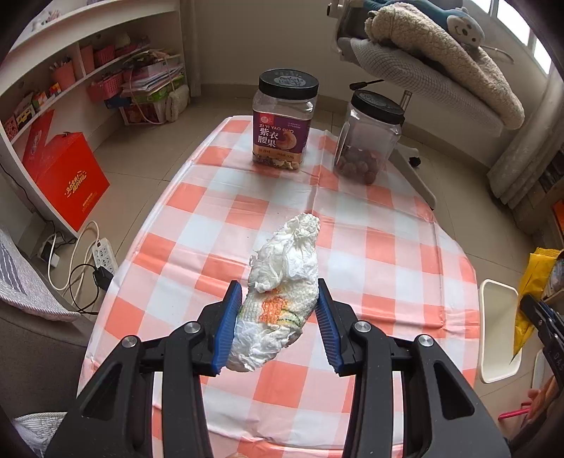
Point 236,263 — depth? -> 29.0 cm
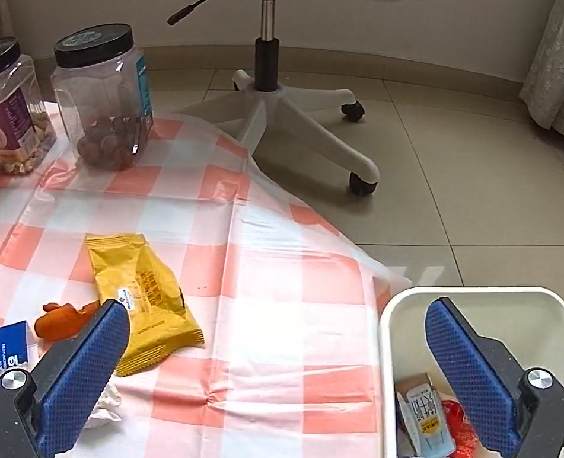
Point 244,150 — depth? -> 49.5 cm
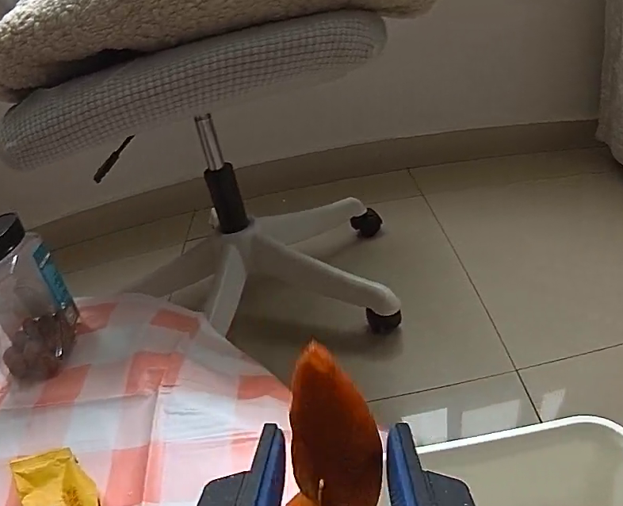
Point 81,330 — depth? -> 51.3 cm
